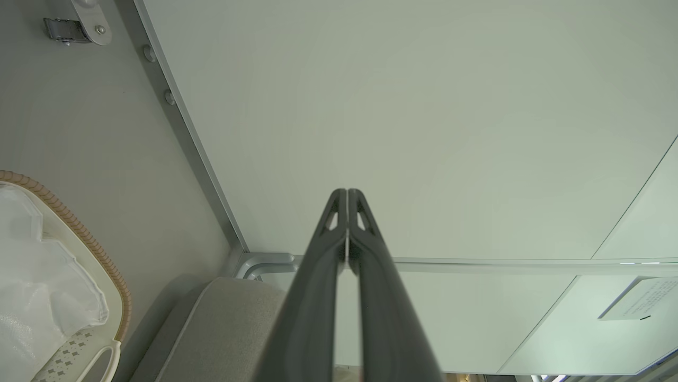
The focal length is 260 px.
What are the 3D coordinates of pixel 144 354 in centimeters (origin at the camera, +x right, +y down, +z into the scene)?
(-42.9, 37.6, 53.6)

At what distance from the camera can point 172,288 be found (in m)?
0.640

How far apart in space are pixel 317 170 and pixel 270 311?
0.349 m

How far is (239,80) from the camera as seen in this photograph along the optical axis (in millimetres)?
545

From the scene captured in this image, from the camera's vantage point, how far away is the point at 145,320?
55.3cm

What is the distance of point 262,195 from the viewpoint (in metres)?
0.732

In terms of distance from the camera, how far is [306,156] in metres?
0.644

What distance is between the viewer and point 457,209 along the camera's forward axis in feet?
2.274

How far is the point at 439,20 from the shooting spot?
1.466 feet

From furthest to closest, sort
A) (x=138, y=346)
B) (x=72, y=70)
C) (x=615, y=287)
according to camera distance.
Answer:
1. (x=615, y=287)
2. (x=138, y=346)
3. (x=72, y=70)

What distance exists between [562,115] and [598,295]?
2.274 ft

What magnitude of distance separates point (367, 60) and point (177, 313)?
71.6 cm

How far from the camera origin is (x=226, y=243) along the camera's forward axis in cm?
89.0

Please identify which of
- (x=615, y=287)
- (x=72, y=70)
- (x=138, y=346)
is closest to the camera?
(x=72, y=70)

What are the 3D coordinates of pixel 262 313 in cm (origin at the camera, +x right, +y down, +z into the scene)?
(-17.6, 29.7, 57.7)

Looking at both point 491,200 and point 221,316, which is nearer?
point 221,316

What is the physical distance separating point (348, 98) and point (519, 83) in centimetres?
33.2

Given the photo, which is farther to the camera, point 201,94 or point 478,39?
point 201,94

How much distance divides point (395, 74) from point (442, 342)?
112.1 cm

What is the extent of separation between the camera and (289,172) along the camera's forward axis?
0.677m

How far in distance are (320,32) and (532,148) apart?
1.684 ft

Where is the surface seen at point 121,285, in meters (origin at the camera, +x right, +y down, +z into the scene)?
(-0.319, 0.149, 0.361)

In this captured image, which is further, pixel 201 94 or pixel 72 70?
pixel 201 94
